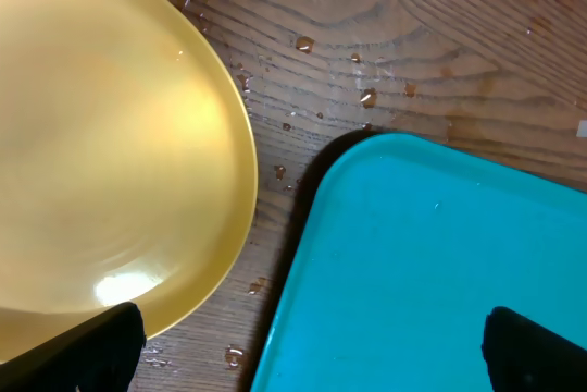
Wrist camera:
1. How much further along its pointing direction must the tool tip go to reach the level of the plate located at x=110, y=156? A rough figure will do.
0.10 m
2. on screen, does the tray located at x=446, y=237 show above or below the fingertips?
Above
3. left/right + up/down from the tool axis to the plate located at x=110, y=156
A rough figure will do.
Left by 0.10 m; up by 0.01 m
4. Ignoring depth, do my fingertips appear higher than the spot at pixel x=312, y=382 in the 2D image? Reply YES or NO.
YES
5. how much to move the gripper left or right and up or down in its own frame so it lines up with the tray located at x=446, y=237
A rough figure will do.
Right by 0.09 m; down by 0.06 m
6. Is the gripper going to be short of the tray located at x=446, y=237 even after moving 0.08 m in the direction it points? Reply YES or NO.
YES
